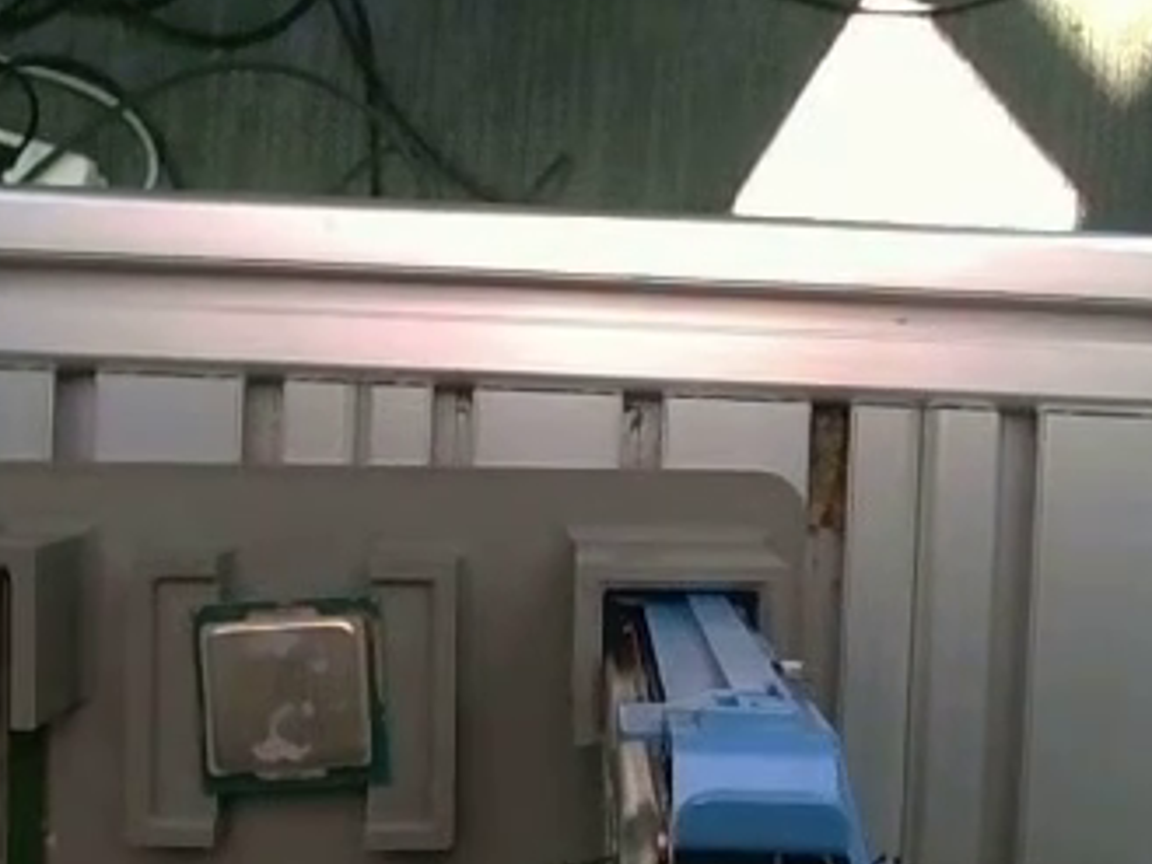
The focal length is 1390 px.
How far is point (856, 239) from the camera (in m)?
0.29
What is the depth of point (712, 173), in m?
1.11
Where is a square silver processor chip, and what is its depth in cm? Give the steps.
Position in the image: (292, 708)
Edge pixels: (287, 606), (287, 781)
Size in pixels = 781 − 606 = 175 px
Actual size ≈ 3.5 cm
Distance from the camera = focal length × actual size / size in pixels = 1390 × 3.5 / 175 = 27.8 cm
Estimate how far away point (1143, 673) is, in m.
0.29
